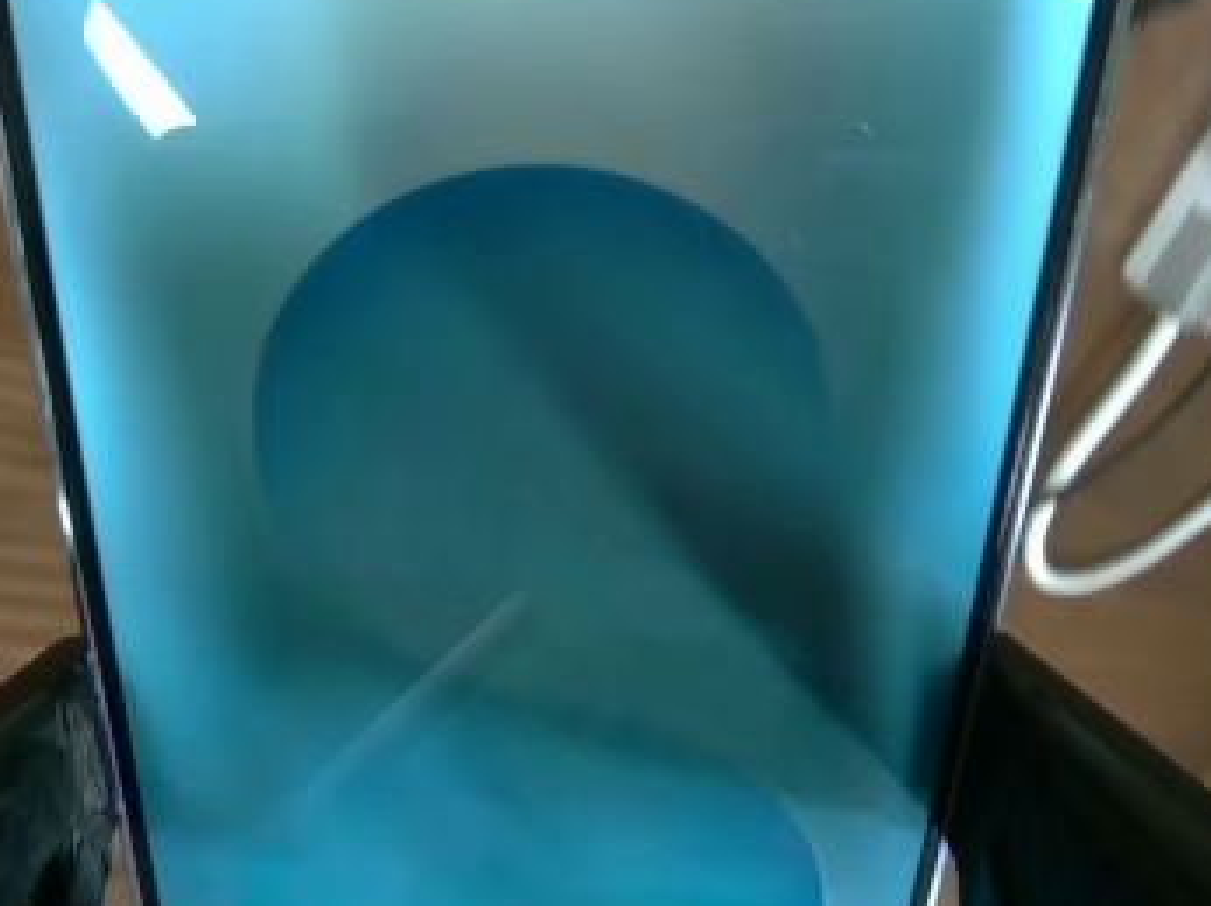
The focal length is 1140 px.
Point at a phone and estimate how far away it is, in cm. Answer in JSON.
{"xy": [551, 22], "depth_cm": 7.0}
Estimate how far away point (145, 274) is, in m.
0.076
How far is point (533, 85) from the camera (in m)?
0.072
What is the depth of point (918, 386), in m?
0.078
